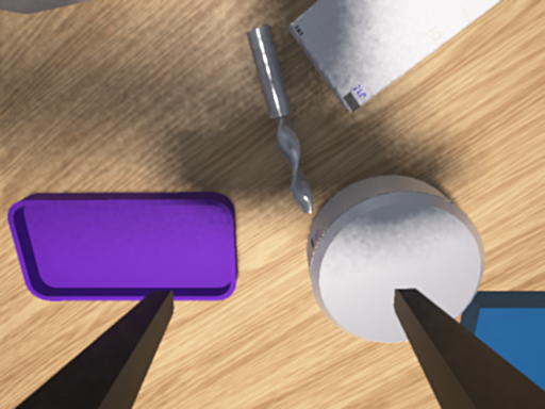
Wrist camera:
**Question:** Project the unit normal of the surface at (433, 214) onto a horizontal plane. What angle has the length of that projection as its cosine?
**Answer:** 90°.

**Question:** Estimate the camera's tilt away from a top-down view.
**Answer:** 21°.

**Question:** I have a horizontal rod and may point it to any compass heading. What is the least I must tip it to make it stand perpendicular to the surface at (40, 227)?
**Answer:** 90°.

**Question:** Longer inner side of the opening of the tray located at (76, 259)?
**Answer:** 11.3 centimeters.

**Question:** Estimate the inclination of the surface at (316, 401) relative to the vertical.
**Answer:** 90°.

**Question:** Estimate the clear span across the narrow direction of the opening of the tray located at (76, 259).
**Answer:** 5.6 centimeters.

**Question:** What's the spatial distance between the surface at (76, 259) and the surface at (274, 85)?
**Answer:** 14.9 centimeters.

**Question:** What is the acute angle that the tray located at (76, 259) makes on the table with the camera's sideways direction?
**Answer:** 1°.

